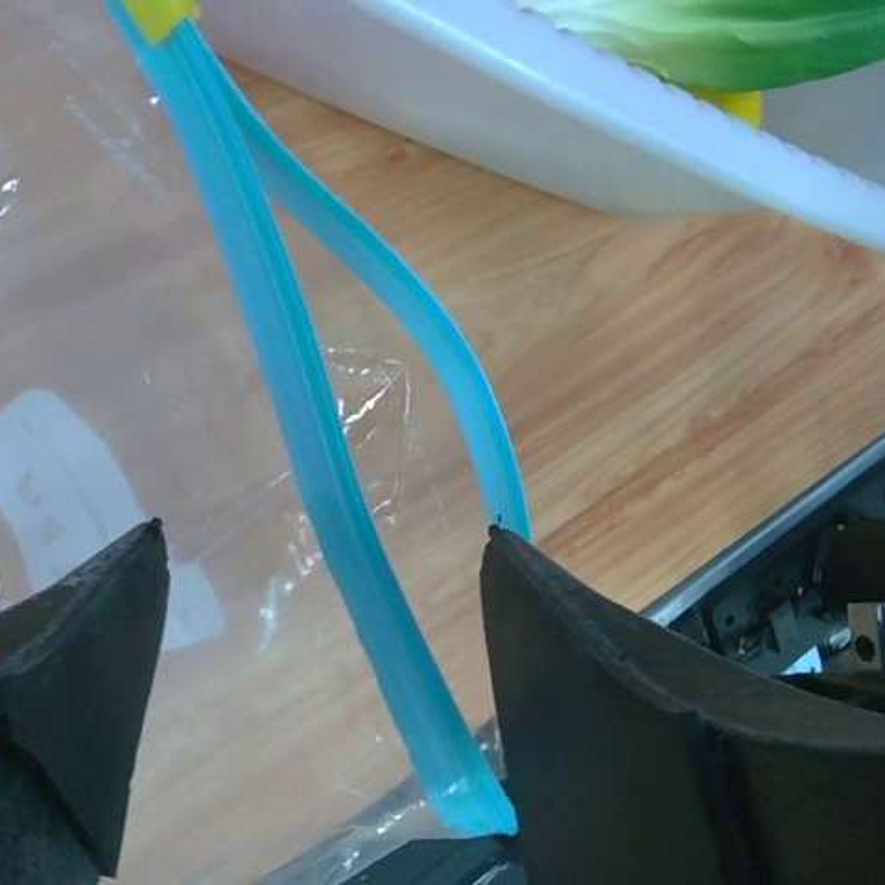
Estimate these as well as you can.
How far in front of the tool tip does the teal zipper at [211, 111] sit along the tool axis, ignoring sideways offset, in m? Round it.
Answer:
0.06 m forward.
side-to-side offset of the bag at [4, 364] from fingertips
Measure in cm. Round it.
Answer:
Best guess: 12 cm to the left.
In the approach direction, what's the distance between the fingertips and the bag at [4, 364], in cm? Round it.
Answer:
It's 12 cm.
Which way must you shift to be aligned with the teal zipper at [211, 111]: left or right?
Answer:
Left, as far as I can tell.
